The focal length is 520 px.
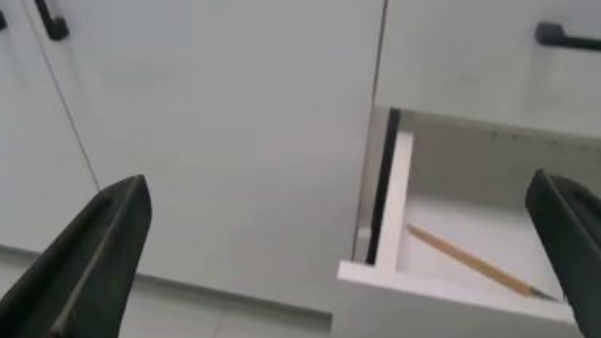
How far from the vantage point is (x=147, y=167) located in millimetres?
700

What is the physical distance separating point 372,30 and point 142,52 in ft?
0.819

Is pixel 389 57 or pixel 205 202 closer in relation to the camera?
pixel 389 57

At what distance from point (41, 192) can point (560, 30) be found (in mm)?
729

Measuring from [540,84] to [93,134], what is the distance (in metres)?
0.531

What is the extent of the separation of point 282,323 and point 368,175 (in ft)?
1.501

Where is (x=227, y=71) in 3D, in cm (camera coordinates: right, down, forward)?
(-7.9, -10.4, 56.5)

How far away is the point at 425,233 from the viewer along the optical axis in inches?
25.71

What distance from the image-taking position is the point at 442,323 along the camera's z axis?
1.328ft

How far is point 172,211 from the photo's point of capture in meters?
0.754

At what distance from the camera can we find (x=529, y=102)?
1.664 feet

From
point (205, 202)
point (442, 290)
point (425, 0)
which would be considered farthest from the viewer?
point (205, 202)

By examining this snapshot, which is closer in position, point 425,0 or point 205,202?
point 425,0

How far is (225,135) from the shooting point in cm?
62.9

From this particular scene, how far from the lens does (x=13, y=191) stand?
80.8cm

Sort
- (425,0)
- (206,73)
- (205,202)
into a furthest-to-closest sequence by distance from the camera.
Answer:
(205,202), (206,73), (425,0)

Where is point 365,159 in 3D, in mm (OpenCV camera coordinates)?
(76, -11, 611)

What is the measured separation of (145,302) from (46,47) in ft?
1.843

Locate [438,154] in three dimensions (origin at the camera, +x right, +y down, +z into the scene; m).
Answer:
(0.198, -0.021, 0.750)

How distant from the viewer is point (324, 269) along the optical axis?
76.9 centimetres

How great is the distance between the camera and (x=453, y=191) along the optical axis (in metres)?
0.706

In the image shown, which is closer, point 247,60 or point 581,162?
point 247,60

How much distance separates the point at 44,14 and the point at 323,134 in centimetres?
31.6
